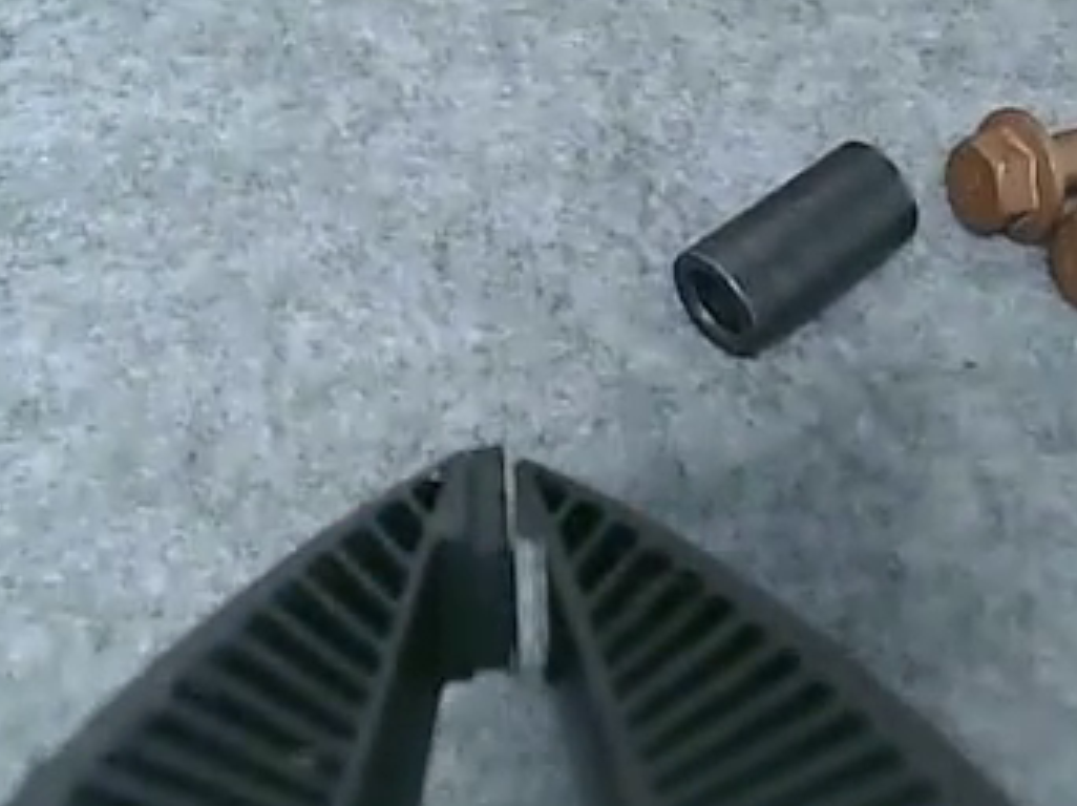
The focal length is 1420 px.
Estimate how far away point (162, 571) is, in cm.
18.8
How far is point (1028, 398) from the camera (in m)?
0.209
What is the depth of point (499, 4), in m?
0.246
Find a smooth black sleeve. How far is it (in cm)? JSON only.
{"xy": [795, 253], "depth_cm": 20.1}
